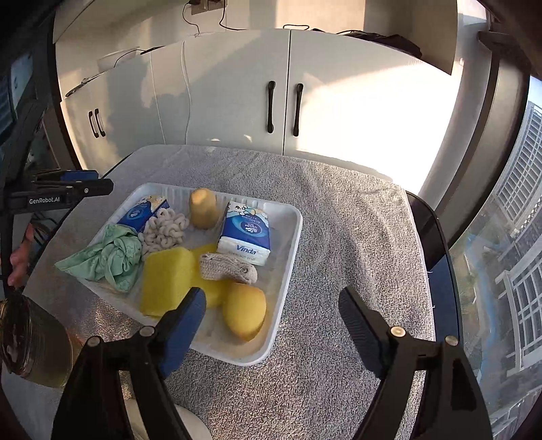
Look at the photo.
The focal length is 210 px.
How much jaw opening does the yellow lemon-shaped toy at column 244, row 311 require? (in centimeters)
=> 4.0 cm.
Which of the white tray or the yellow lemon-shaped toy at column 244, row 311 is the shorter distance from the camera?
=> The yellow lemon-shaped toy.
depth from camera for the green cloth
(in centimeters)
=> 18.4 cm.
How far back from the lens is the tan rounded toy at column 203, row 207? (in centimeters)
=> 24.2 cm.
